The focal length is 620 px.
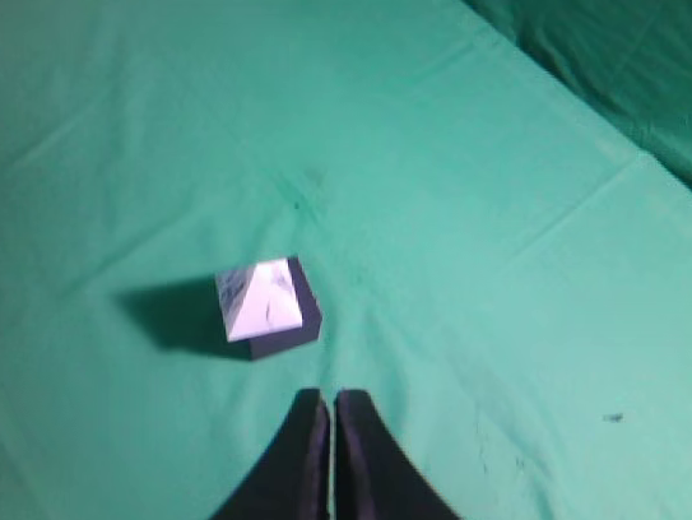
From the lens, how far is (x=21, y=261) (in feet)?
1.83

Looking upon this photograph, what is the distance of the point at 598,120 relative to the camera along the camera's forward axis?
2.401 ft

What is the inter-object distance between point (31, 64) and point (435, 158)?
0.45 meters

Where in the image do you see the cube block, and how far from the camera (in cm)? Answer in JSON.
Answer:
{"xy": [286, 337], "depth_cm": 51.7}

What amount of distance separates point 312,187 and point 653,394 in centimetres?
36.9

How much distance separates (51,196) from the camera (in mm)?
594

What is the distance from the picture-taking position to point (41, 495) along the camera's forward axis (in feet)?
1.54

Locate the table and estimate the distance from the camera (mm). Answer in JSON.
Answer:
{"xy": [496, 219], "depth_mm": 647}

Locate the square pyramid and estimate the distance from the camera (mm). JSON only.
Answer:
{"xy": [260, 298], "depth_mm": 479}

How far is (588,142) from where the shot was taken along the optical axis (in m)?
0.71

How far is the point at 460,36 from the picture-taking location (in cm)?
77.6

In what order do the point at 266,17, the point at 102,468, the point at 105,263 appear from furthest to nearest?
the point at 266,17
the point at 105,263
the point at 102,468

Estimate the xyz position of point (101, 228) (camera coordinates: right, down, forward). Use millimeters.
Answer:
(-229, -29, 583)

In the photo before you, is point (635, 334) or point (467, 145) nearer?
point (635, 334)

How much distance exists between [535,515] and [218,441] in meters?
0.26

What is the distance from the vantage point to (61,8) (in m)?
0.72

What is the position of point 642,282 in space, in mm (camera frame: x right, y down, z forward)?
(293, 22, 629)

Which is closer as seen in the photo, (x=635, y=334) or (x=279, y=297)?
(x=279, y=297)

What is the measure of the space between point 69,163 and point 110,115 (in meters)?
0.07

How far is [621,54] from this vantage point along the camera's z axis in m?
0.72
